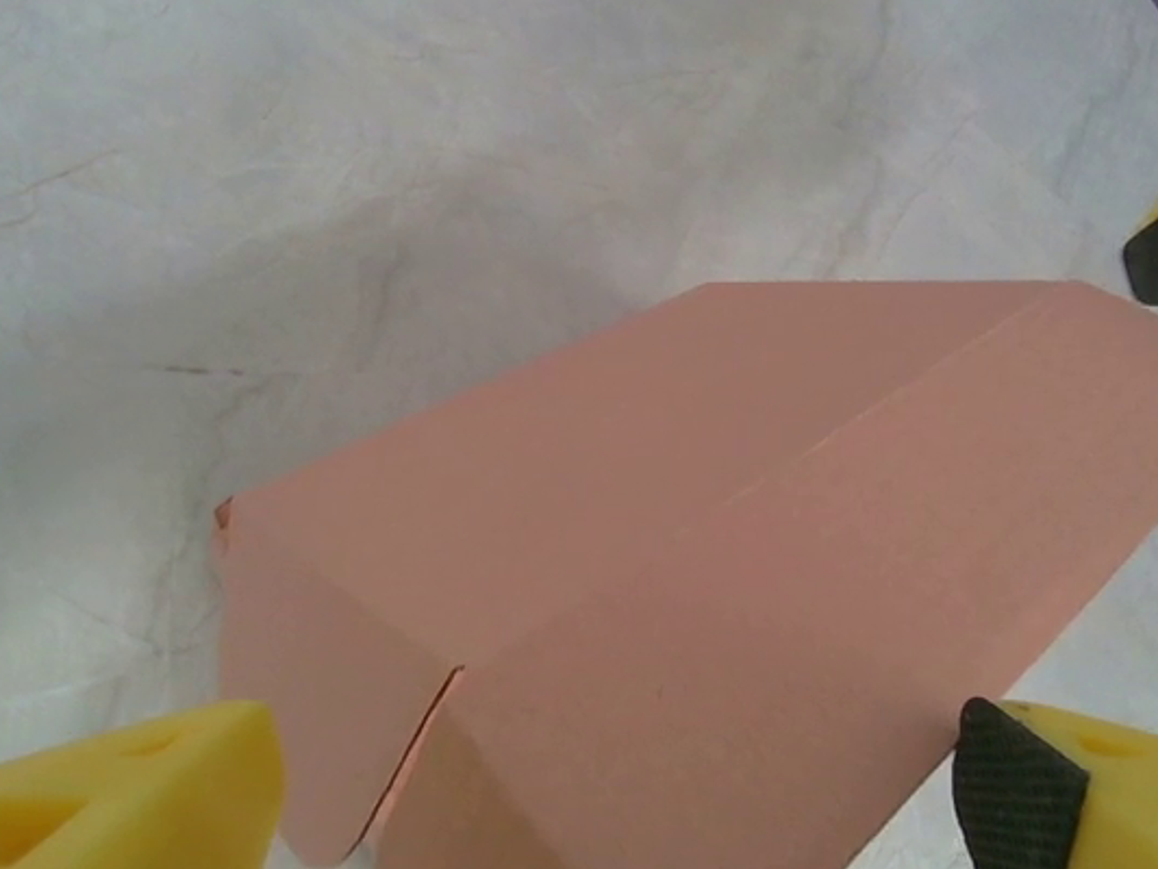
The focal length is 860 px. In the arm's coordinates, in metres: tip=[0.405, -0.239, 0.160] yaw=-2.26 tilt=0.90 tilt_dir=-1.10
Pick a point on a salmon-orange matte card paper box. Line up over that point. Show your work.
Salmon-orange matte card paper box: pixel (639, 618)
Where the gripper would land: (622, 747)
Offset right in the image ≈ 0.004 m
Offset up in the image ≈ 0.015 m
Image right, in the arm's axes = (cos(yaw), sin(yaw)) = (cos(-2.26), sin(-2.26)) = (-0.636, -0.772)
Image up, in the arm's axes = (-sin(yaw), cos(yaw)) = (0.772, -0.636)
Move = offset right × image right + offset up × image up = 0.004 × (-0.636, -0.772) + 0.015 × (0.772, -0.636) = (0.009, -0.013) m
Target = tip + move = (0.405, -0.239) + (0.009, -0.013) = (0.414, -0.252) m
Distance to move = √(0.009² + (-0.013)²) = 0.016 m
Lined up already (within 0.02 m)? 0.016 < 0.02, so yes
